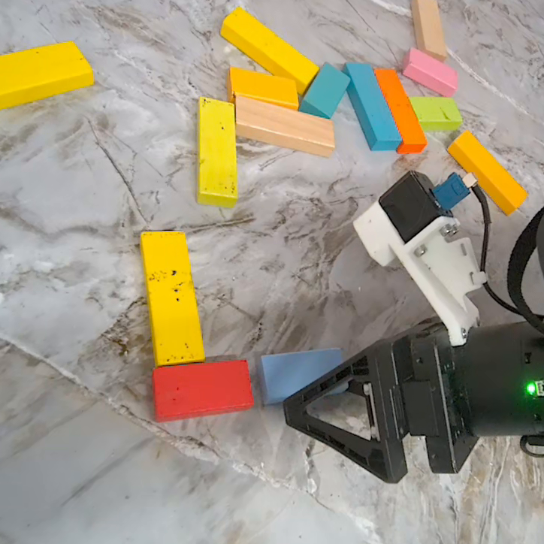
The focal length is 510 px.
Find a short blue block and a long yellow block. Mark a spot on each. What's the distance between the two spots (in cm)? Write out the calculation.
Short blue block: at (376, 119), depth ≈ 47.7 cm
Long yellow block: at (276, 55), depth ≈ 45.9 cm
Gap across the image ≈ 10.4 cm
Depth gap = 47.7 - 45.9 = 1.8 cm
Total distance = √(gap across the image² + depth gap²) = √(10.4² + 1.8²) = 10.6 cm
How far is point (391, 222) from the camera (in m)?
0.279
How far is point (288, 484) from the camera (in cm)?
32.7
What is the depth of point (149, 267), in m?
0.333
